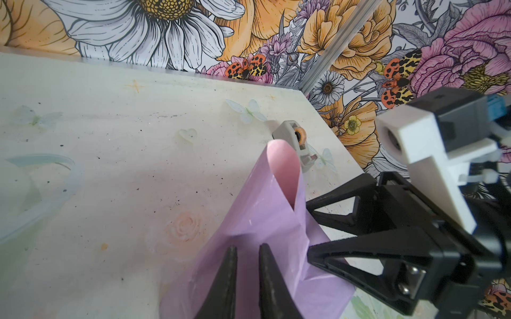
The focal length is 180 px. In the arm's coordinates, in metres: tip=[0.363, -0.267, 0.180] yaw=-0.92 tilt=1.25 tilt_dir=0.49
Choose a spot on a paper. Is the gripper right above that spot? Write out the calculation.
Paper: at (267, 216)
Spot straight below the gripper: (246, 258)
Error right in the picture ≈ 0.011 m
Error up in the picture ≈ 0.021 m
Picture right, in the arm's axes = (cos(yaw), sin(yaw)) = (cos(-0.92), sin(-0.92)) = (0.606, -0.796)
Picture up, in the arm's axes = (-sin(yaw), cos(yaw)) = (0.796, 0.606)
Move = error right · picture right + error up · picture up = 0.011 · (0.606, -0.796) + 0.021 · (0.796, 0.606) = (0.023, 0.004) m
New position = tip + move = (0.363, -0.267) + (0.023, 0.004) = (0.386, -0.263) m
Distance to move = √(0.023² + 0.004²) = 0.023 m
Lined up (within 0.02 m)? 0.023 ≥ 0.02, so no
